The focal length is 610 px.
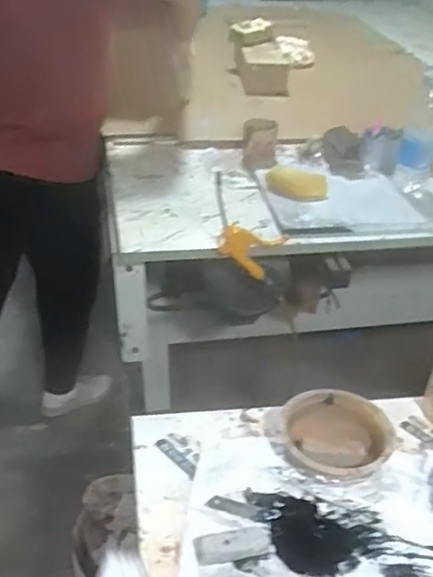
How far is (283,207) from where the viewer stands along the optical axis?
1172mm

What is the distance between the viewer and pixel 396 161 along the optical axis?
4.247 feet

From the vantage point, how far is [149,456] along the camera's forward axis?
683 mm

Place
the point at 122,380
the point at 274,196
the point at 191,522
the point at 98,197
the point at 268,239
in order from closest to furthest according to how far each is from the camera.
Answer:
the point at 191,522
the point at 268,239
the point at 274,196
the point at 98,197
the point at 122,380

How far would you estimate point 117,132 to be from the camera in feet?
4.802

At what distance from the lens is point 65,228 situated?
5.525ft

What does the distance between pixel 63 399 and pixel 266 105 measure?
1.119 m

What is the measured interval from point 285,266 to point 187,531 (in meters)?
0.659

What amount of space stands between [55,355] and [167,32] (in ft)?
3.718

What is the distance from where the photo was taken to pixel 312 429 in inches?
28.24

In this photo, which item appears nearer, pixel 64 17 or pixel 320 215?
pixel 320 215

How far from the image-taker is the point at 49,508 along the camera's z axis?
1777 mm

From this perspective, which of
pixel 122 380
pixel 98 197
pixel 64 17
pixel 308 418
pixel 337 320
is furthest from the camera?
pixel 122 380

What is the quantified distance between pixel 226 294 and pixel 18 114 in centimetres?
65.7

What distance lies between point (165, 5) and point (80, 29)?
0.211 m

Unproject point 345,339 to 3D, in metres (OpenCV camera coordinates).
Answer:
(0.505, 0.201, 2.366)

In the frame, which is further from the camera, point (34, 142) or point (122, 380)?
point (122, 380)

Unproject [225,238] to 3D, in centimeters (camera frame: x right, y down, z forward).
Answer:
(1.4, -7.9, 102.8)

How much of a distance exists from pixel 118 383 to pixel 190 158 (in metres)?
0.961

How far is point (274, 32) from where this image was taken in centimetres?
197.5

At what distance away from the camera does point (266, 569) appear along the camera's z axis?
1.818 feet

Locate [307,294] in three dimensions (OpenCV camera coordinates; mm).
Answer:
(227, 19, 1525)

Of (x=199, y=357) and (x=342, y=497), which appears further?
(x=199, y=357)
